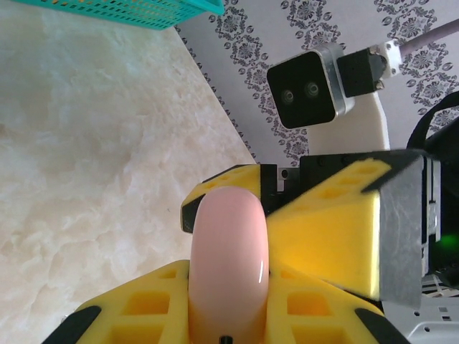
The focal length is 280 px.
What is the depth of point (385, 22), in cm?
48.0
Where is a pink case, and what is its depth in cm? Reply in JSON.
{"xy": [228, 265], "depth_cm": 6.5}
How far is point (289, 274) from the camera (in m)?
0.082
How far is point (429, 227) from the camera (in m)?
0.128
